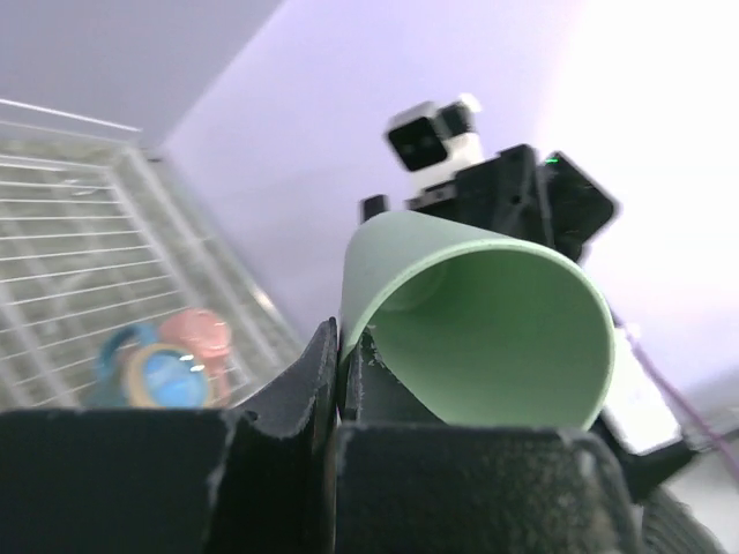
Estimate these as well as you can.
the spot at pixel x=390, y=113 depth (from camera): 77.1 cm
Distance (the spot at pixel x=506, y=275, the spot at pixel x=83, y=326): 53.6 cm
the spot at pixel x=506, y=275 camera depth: 18.6 cm
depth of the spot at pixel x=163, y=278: 68.7 cm
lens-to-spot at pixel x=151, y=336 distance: 43.0 cm
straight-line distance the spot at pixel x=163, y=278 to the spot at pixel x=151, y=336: 28.3 cm
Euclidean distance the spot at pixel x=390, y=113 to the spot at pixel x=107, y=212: 47.9 cm
